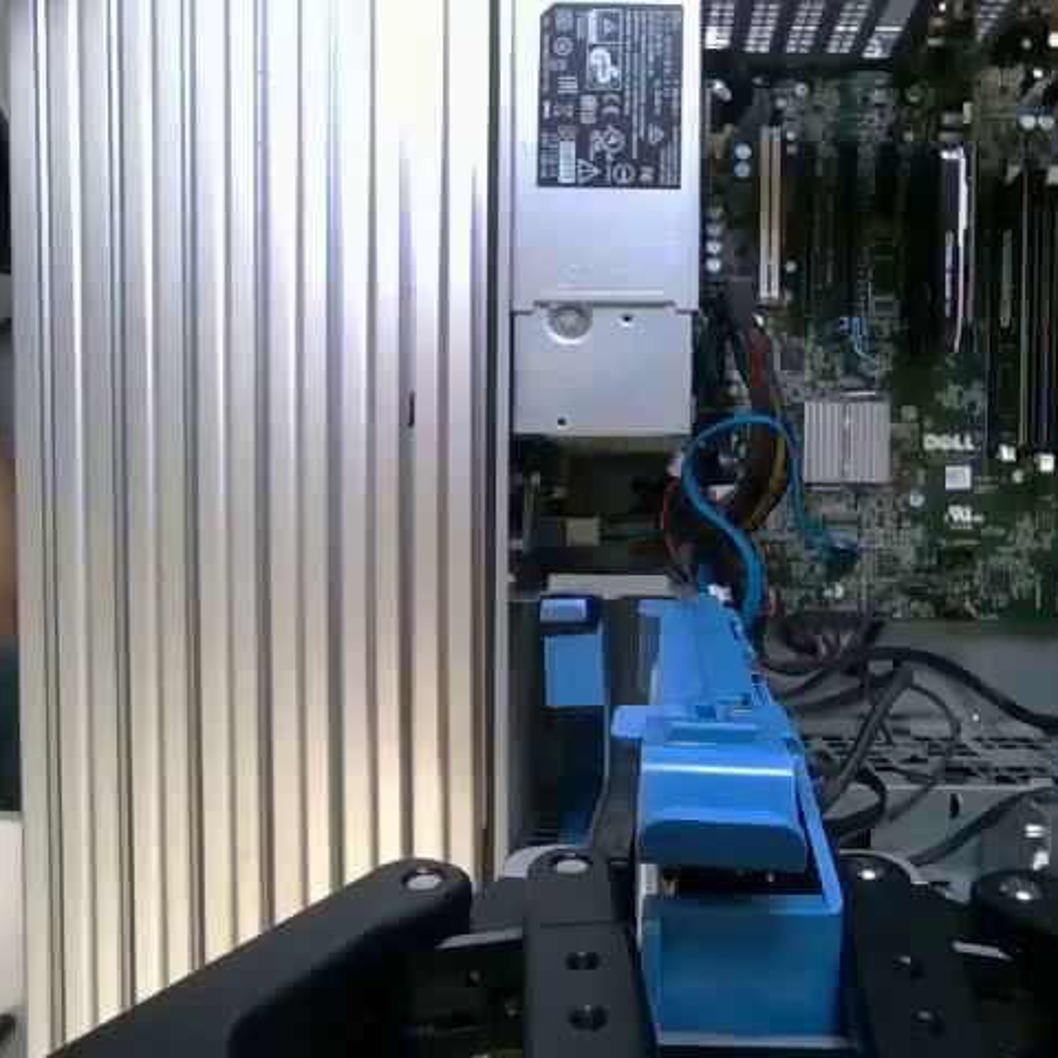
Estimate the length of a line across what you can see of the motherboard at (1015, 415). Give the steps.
Physical size ≈ 28.8 cm
Edges: (1015, 47), (1015, 618)
Size in the image = 618 − 47 = 571 px
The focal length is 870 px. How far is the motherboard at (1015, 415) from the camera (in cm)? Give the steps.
Distance = focal length × physical size ÷ size in the image = 870 × 28.8 ÷ 571 = 43.9 cm
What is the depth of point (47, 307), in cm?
47.9
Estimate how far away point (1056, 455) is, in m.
0.433
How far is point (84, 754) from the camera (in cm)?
48.9
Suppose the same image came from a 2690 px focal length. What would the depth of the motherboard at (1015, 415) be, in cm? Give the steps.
Distance = focal length × physical size ÷ size in the image = 2690 × 28.8 ÷ 571 = 135.7 cm
